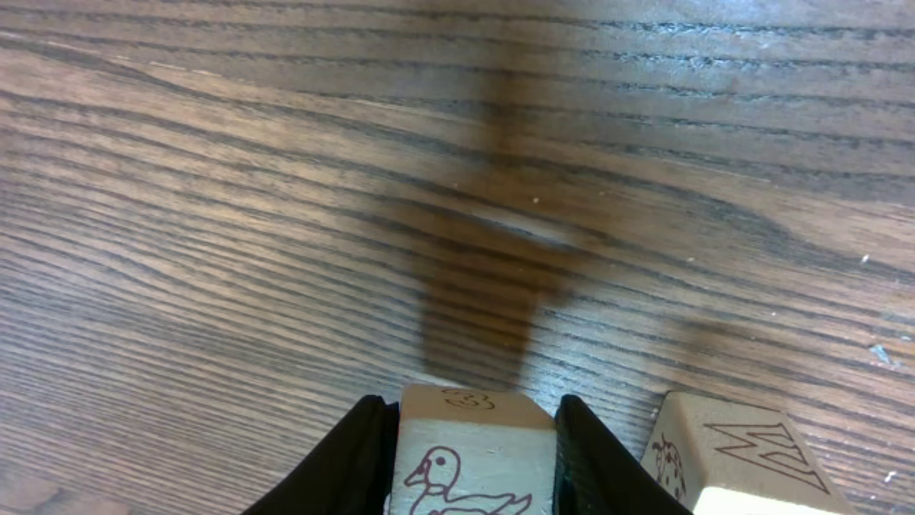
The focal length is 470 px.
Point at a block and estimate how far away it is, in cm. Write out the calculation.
Location: (475, 464)
Edge pixels: (398, 448), (554, 462)
Size in the image = sqrt((554 - 398)^2 + (462 - 448)^2) = 157 px
Real size: about 2.8 cm
Distance from the camera = focal length * real size / size in the image = 470 * 2.8 / 157 = 8.4 cm
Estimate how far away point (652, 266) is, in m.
0.108
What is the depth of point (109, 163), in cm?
12.4
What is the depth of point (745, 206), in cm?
10.0
